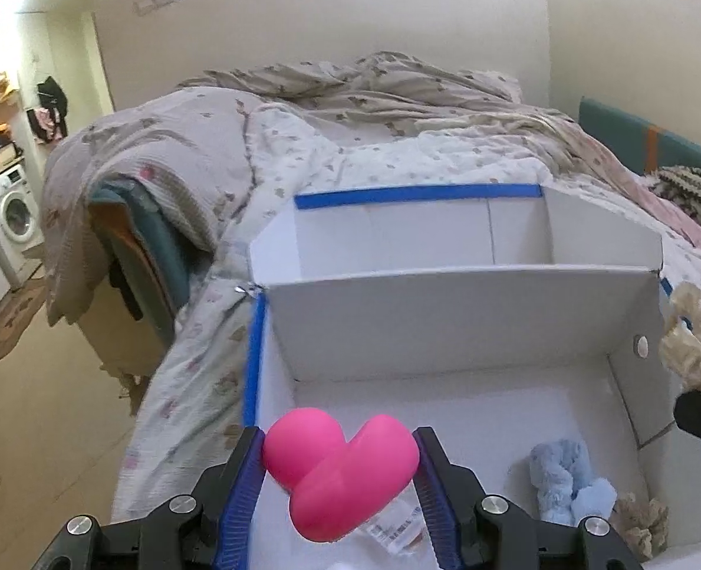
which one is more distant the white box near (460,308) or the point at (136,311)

The point at (136,311).

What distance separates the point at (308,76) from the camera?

1279 mm.

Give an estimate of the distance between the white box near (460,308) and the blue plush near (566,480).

156 mm.

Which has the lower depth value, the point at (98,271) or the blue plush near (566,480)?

The blue plush near (566,480).

